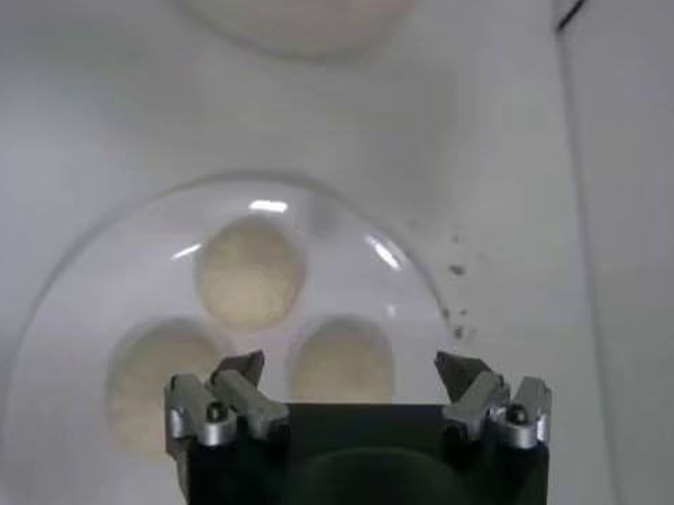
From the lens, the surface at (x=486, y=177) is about 44.5 centimeters away.
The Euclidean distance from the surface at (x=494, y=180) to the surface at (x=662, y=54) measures 17.3 centimeters.
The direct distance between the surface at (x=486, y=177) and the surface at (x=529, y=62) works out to 15.8 centimeters.
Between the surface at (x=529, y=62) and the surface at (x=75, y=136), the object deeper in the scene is the surface at (x=529, y=62).
